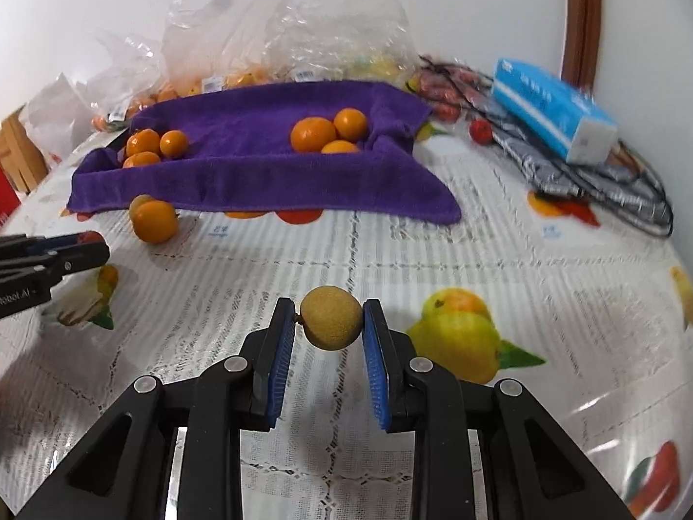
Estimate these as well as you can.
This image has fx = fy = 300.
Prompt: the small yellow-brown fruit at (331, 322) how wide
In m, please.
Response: 0.025 metres

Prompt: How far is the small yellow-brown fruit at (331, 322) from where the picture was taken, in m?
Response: 0.105 metres

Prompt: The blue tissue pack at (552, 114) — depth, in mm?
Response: 229 millimetres

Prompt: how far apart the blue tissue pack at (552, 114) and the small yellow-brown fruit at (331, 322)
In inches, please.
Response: 11.9 inches

